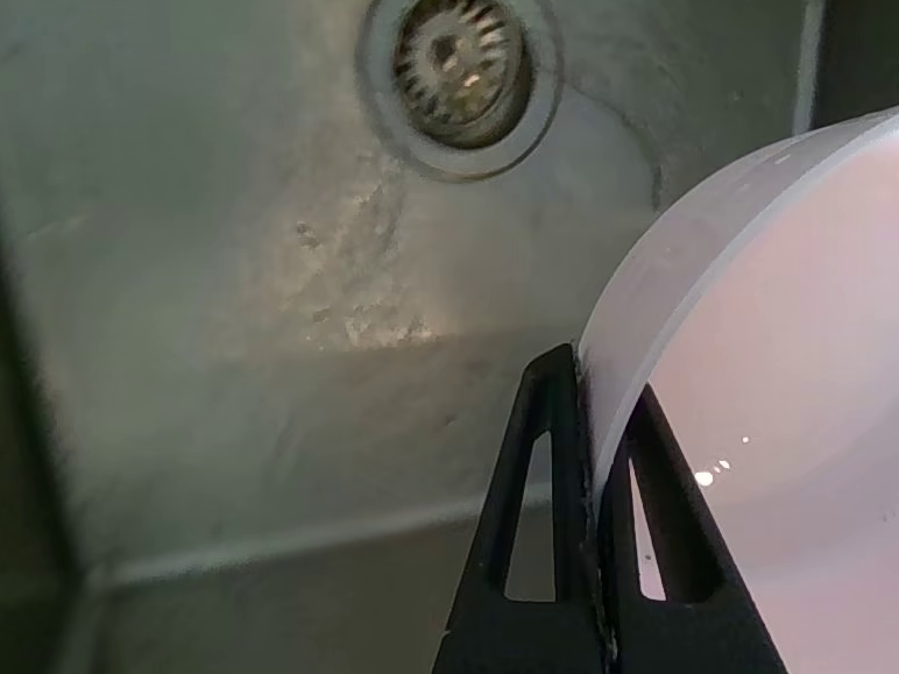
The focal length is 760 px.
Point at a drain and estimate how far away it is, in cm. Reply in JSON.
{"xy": [458, 66], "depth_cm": 41.8}
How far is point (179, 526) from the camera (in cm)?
42.8
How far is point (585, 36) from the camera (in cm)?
43.6
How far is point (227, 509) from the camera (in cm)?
43.5
